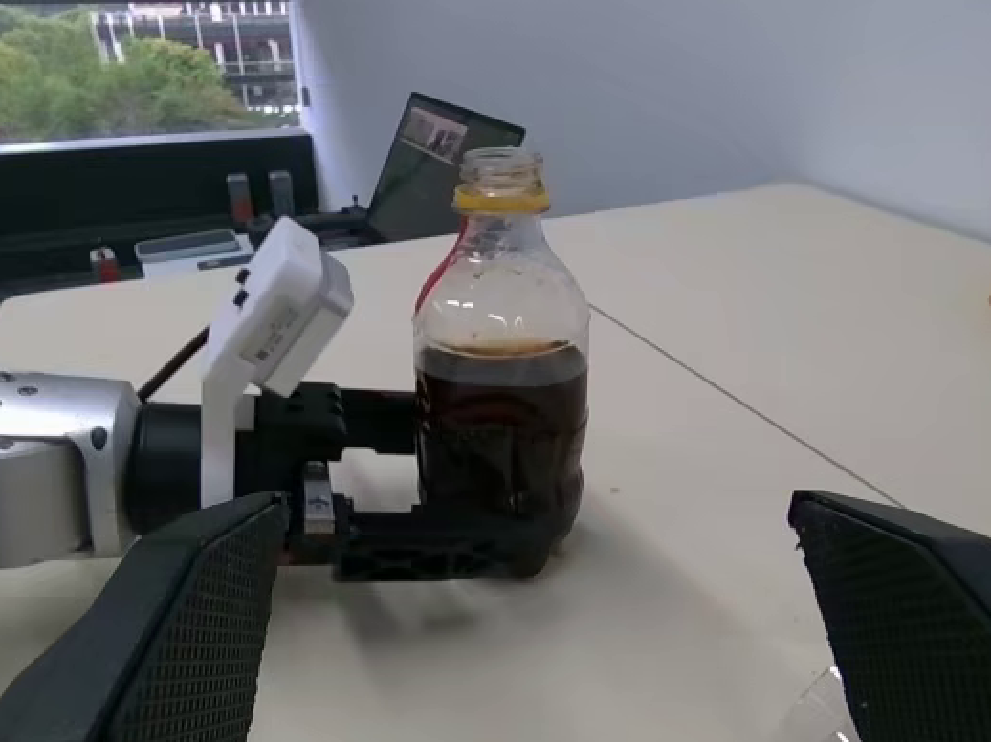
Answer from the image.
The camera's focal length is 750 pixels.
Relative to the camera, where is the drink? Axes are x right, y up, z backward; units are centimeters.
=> 1.1, 1.7, -25.7
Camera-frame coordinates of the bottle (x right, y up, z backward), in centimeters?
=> 1.0, 4.6, -25.2
